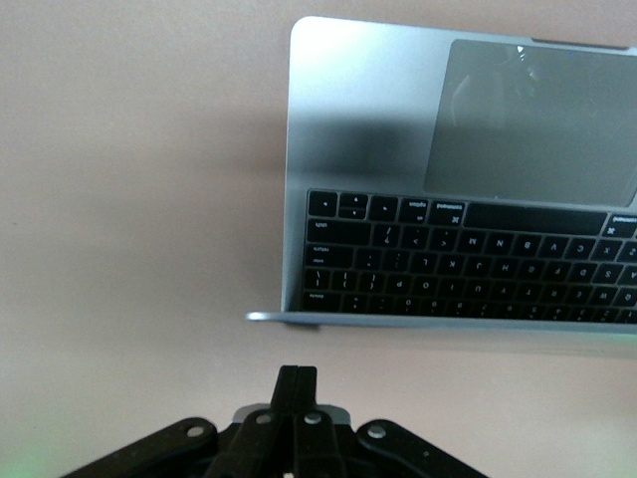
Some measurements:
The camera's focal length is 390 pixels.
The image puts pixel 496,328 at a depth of 11 inches.
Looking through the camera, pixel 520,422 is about 13 inches away.
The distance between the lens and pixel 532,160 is 9 inches.
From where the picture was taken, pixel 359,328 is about 11 inches away.
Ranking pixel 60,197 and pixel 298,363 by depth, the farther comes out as pixel 298,363.
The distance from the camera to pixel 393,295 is 11 inches.
